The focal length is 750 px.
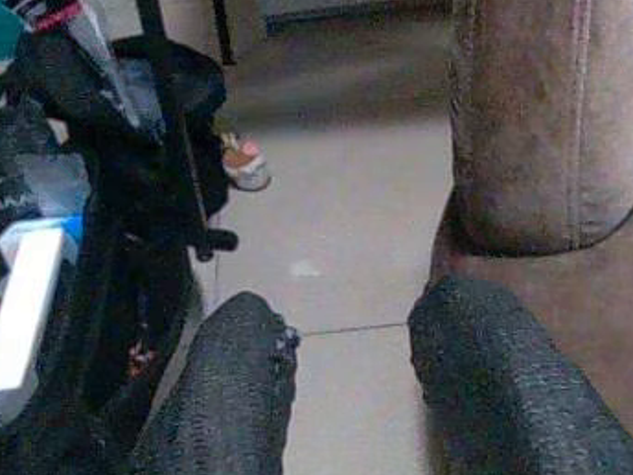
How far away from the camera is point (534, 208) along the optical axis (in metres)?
0.539

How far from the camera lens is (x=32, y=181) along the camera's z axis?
38.39 inches

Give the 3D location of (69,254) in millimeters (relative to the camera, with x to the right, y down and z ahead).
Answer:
(-312, 23, 934)

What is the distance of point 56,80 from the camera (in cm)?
98.2

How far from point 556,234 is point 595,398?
0.513m

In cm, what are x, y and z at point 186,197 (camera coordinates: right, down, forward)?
(-18.5, -5.5, 106.4)

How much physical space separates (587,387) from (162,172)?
1.029 metres

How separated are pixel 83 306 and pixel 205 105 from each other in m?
0.417

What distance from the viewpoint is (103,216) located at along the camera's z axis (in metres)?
0.919

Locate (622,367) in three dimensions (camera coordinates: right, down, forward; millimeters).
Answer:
(200, 85, 486)

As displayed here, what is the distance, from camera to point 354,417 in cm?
91.1

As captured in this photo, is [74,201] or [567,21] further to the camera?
[74,201]

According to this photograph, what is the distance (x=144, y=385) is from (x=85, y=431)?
3.62 inches

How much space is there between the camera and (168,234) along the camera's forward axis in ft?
3.401

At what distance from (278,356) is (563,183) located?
46.9 cm

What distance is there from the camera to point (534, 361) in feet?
0.242

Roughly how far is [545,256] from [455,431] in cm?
51.9

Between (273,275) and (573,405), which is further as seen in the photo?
(273,275)

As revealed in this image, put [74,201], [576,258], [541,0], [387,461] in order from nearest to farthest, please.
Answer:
[541,0]
[576,258]
[387,461]
[74,201]

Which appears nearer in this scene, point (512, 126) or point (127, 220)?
point (512, 126)

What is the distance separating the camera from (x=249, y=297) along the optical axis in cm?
10.2

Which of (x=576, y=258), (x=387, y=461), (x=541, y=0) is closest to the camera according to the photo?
(x=541, y=0)

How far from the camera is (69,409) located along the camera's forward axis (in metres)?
0.747
